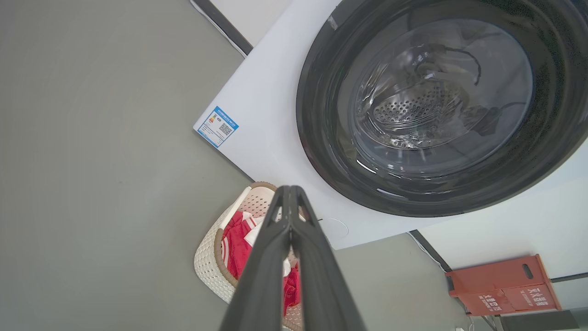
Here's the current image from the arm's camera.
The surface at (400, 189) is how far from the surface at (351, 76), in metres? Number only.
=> 0.290
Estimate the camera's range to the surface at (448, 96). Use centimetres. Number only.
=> 44.2
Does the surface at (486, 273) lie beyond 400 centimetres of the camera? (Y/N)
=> N
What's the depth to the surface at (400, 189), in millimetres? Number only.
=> 545
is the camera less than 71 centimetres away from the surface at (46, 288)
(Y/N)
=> Y
